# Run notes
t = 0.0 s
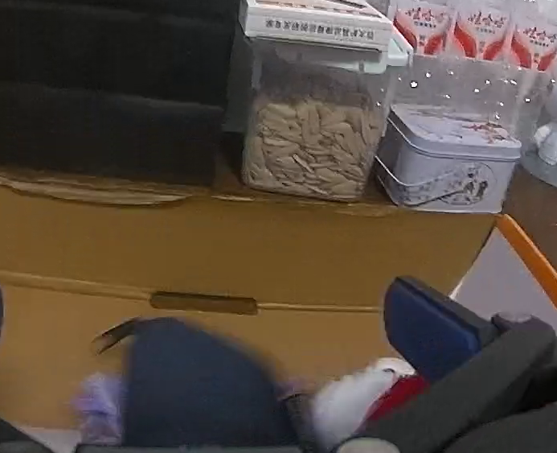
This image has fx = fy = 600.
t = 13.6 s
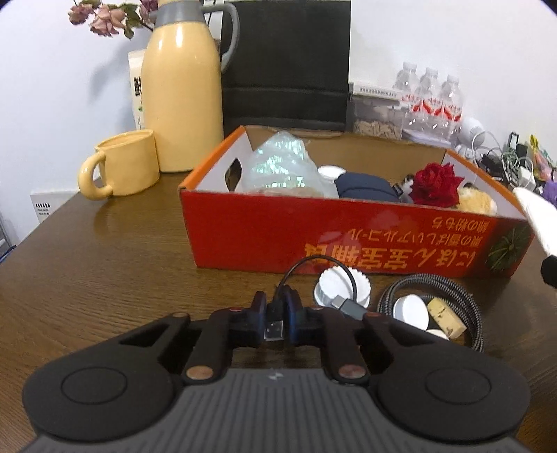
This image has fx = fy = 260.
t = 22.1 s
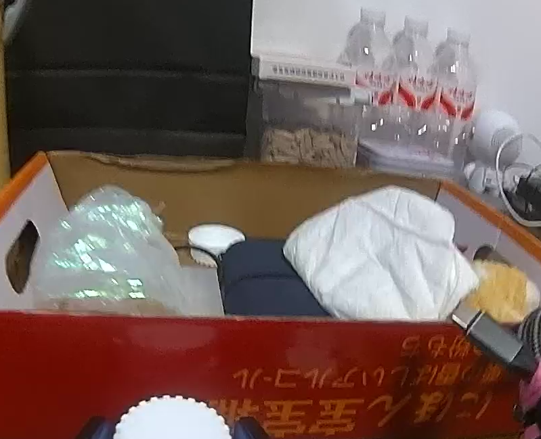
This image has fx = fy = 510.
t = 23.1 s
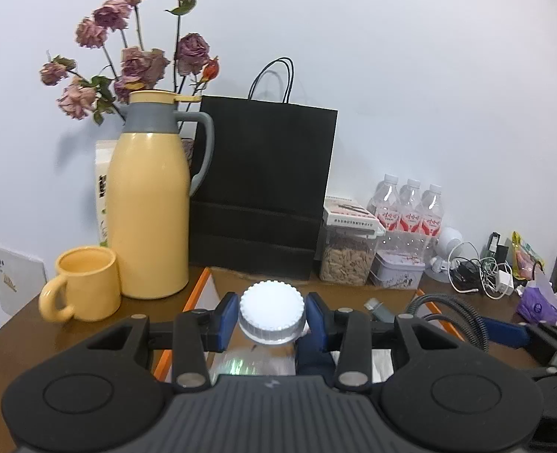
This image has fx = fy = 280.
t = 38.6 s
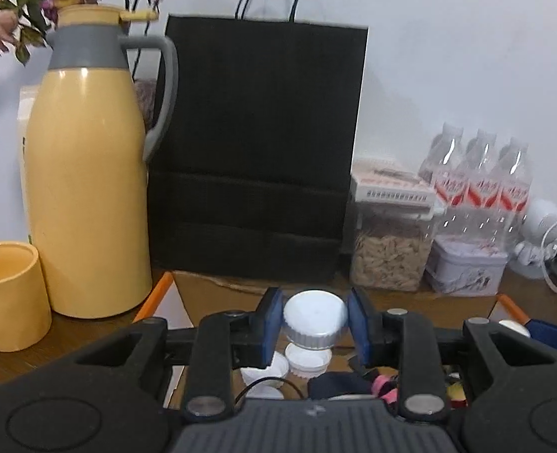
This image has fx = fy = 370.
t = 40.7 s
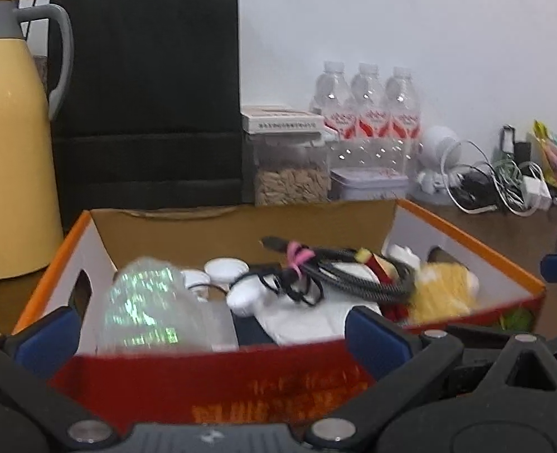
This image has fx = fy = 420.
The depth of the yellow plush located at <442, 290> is 0.282 m.
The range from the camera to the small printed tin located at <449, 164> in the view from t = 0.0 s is 0.458 m.
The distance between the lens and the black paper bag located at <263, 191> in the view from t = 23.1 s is 0.504 m.
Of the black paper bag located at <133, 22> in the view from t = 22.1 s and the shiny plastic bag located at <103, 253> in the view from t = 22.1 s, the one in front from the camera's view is the shiny plastic bag.
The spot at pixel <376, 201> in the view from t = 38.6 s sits 0.410 m from the camera.
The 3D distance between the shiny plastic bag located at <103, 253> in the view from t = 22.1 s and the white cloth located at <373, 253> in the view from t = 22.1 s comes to 0.138 m.
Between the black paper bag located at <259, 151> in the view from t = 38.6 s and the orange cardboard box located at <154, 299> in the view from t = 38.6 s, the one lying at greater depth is the black paper bag.
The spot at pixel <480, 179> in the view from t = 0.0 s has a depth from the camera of 0.471 m.
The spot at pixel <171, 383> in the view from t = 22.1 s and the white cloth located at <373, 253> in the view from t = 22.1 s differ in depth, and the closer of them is the spot at pixel <171, 383> in the view from t = 22.1 s.
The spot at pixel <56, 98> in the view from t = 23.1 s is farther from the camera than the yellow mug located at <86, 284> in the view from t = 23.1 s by 0.228 m.
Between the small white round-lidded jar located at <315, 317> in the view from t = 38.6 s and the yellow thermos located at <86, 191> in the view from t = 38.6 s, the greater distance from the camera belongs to the yellow thermos.
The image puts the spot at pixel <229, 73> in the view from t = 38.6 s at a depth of 0.422 m.
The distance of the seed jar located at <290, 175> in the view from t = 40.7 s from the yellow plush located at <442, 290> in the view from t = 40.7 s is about 0.306 m.
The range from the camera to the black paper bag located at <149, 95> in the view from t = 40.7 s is 0.490 m.
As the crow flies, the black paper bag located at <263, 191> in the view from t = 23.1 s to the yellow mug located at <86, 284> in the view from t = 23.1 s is 0.338 m.
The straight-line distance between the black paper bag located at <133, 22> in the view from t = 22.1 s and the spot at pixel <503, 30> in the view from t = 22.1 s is 0.522 m.
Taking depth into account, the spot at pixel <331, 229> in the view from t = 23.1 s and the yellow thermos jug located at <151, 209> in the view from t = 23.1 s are 0.313 m apart.
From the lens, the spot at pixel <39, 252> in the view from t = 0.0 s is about 0.304 m away.
